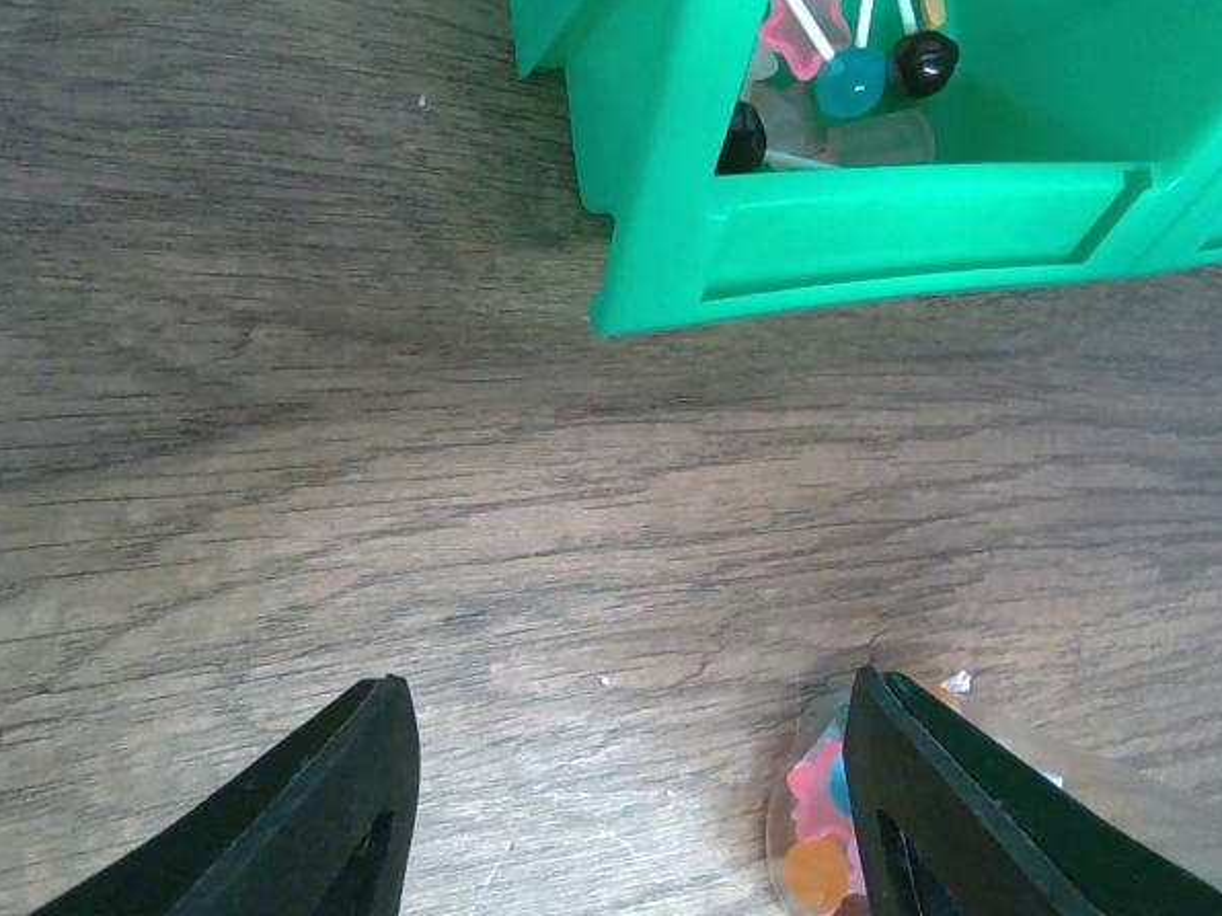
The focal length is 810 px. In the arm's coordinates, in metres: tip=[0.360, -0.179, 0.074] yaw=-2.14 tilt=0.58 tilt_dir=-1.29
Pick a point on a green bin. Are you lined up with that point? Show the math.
Green bin: pixel (1105, 116)
Where the gripper would land: (499, 608)
Offset right in the picture ≈ 0.115 m
Offset up in the picture ≈ 0.096 m
Picture right, in the arm's axes = (cos(yaw), sin(yaw)) = (cos(-2.14), sin(-2.14)) = (-0.539, -0.842)
Picture up, in the arm's axes = (-sin(yaw), cos(yaw)) = (0.842, -0.539)
Move = offset right × picture right + offset up × picture up = 0.115 × (-0.539, -0.842) + 0.096 × (0.842, -0.539) = (0.019, -0.149) m
New position = tip + move = (0.360, -0.179) + (0.019, -0.149) = (0.379, -0.328) m
Length of the move = √(0.019² + (-0.149)²) = 0.150 m
Lined up (within 0.02 m)? 0.150 ≥ 0.02, so no
